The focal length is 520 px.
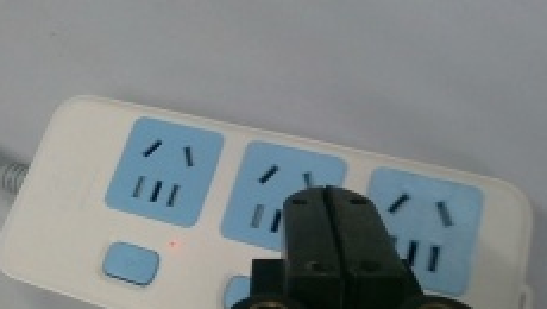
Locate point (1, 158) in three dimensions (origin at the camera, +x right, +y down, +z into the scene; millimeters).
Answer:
(-116, 2, 218)

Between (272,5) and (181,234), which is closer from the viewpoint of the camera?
(181,234)

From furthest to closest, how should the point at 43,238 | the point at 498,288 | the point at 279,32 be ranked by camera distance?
the point at 279,32
the point at 43,238
the point at 498,288

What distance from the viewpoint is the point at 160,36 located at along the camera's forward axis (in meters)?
0.230

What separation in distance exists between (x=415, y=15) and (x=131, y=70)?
121mm

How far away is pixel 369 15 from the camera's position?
21.7 centimetres

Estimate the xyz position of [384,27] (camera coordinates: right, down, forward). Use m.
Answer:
(0.045, -0.051, 0.214)

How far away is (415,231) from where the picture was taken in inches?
5.99

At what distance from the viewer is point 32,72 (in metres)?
0.234

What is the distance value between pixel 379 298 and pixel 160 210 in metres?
0.109

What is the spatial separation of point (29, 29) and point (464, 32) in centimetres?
19.3

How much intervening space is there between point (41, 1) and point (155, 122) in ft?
0.380

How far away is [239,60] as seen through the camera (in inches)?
8.63

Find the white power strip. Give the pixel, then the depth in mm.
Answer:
[267, 219], 160 mm

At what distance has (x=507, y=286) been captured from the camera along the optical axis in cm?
14.4

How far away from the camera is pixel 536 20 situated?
20.4cm

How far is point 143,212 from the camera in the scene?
0.168 m

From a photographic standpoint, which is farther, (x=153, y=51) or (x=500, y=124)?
(x=153, y=51)
